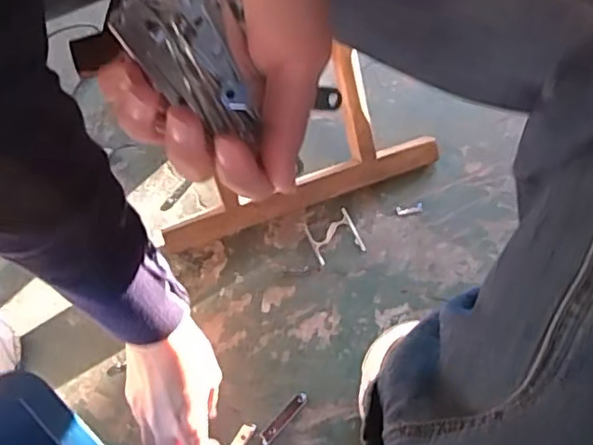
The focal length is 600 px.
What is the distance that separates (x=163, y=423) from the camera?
1.359 ft

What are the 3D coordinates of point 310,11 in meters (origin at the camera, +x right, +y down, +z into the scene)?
(0.005, -0.075, 0.216)

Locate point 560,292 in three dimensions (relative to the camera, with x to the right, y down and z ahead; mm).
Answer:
(100, 27, 233)

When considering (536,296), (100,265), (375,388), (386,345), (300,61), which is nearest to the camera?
(300,61)

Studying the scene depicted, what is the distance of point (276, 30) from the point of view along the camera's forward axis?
216 mm

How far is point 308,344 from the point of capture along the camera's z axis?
0.555 metres

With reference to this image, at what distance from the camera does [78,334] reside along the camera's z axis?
0.564 metres

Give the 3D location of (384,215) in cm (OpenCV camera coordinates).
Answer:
(8.9, -0.6, 61.6)

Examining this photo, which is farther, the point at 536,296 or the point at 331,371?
the point at 331,371

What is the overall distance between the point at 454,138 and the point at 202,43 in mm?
486

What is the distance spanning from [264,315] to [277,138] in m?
0.363

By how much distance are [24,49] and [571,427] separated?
10.93 inches

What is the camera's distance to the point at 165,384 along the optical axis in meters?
0.410

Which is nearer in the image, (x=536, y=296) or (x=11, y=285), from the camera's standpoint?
(x=536, y=296)

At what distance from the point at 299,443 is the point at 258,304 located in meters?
0.132

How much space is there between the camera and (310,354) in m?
0.550

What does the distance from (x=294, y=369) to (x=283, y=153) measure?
0.356 meters

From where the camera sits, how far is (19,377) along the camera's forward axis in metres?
0.321

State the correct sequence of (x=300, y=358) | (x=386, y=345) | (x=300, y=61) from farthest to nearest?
1. (x=300, y=358)
2. (x=386, y=345)
3. (x=300, y=61)

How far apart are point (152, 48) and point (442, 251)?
17.12 inches

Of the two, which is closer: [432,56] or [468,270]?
[432,56]

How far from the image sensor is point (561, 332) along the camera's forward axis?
0.782ft

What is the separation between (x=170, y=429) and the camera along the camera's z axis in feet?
1.362
